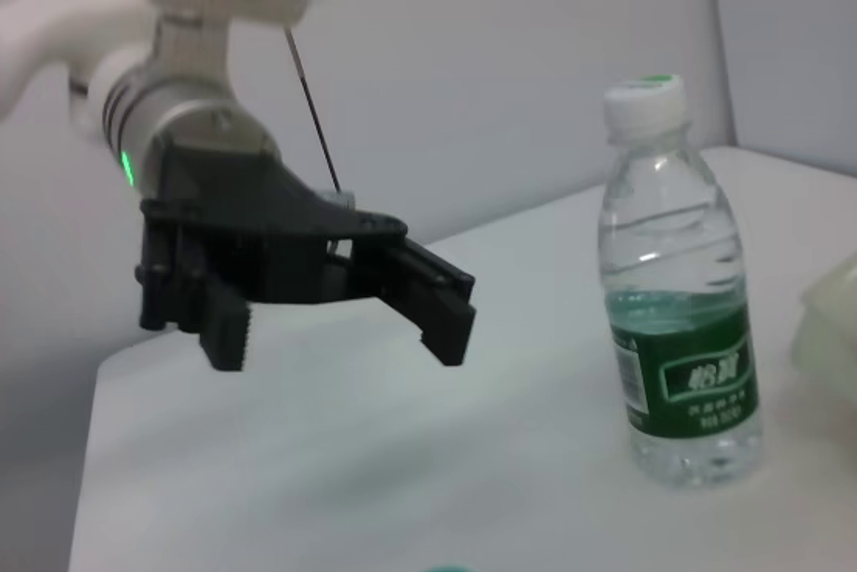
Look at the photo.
the table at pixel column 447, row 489 distance to camera: 19 inches.
sensor-to-bottle distance: 15 inches.
the bottle at pixel column 681, row 296 to the table dist: 6 inches.
